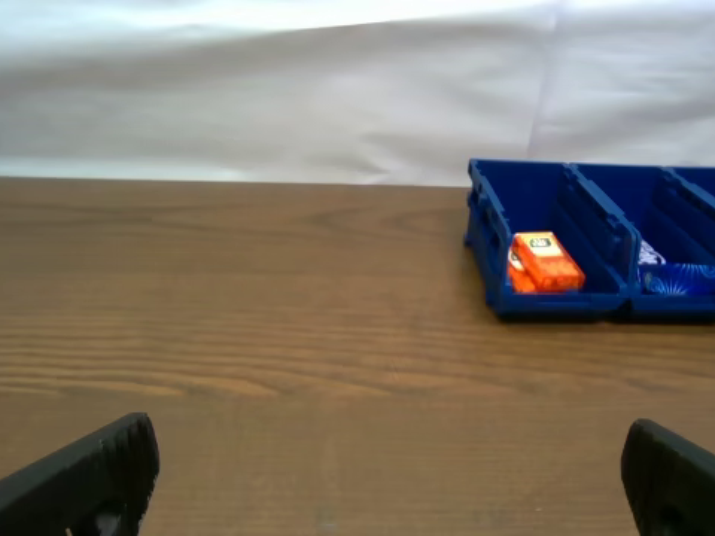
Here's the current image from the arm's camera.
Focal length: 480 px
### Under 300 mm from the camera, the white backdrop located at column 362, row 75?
no

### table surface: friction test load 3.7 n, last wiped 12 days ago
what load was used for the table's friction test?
3.7 n

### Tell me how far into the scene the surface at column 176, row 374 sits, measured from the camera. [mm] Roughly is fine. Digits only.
335

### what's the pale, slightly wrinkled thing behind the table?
it's a white sheet hung up as a backdrop.

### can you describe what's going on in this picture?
a brown wood-grain table sits in front of a white sheet, with a row of blue plastic bins over on the right. the bins hold some small orange packets and a few blue patterned ones. two dark gripper fingers poke in at the bottom corners, and the rest of the table is empty.

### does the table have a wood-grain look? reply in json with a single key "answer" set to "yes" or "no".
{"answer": "yes"}

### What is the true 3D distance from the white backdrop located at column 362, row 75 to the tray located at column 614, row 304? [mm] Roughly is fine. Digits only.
359

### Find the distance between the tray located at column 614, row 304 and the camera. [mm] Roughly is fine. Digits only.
360

